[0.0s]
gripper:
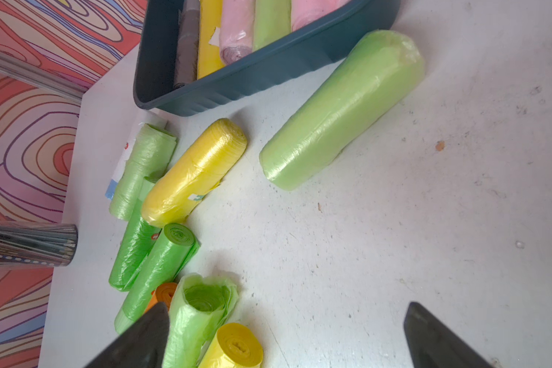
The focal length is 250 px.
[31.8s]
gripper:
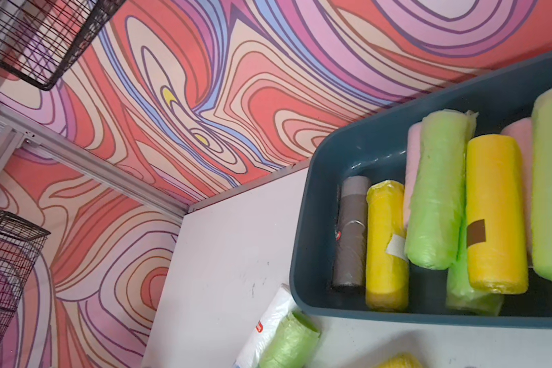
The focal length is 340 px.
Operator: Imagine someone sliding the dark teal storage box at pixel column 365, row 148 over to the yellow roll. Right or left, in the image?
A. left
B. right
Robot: B
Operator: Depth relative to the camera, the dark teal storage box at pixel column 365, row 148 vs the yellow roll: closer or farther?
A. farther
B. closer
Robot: A
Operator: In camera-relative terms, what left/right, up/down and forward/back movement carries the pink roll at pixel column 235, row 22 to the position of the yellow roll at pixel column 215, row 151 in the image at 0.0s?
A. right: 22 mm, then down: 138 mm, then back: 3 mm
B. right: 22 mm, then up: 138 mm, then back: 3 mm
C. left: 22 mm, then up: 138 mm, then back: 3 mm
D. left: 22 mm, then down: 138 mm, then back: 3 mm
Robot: D
